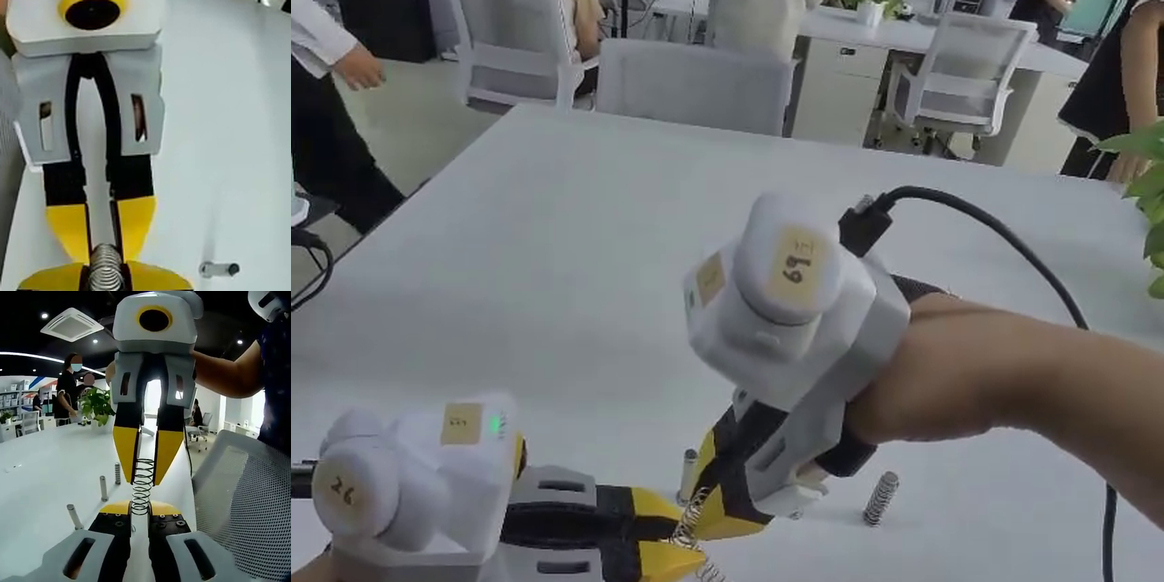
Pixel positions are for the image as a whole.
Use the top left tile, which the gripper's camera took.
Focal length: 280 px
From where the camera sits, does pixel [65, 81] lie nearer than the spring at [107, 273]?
No
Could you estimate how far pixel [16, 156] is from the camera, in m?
Roughly 0.291m.
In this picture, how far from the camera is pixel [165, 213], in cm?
I'd estimate 26.9cm.
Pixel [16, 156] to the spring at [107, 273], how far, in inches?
Around 8.9in.
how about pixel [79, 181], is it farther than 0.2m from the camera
No
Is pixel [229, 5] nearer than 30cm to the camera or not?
No
